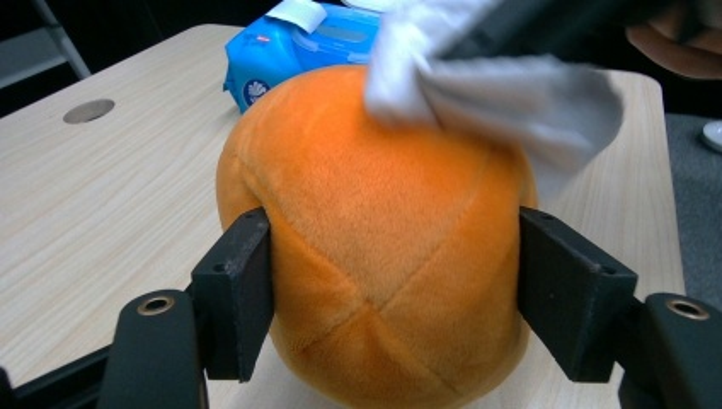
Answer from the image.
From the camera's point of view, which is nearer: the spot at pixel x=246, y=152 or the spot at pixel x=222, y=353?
spot at pixel x=222, y=353

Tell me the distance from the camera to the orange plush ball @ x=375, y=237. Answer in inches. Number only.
3.0

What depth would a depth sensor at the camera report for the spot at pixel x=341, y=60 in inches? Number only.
11.2

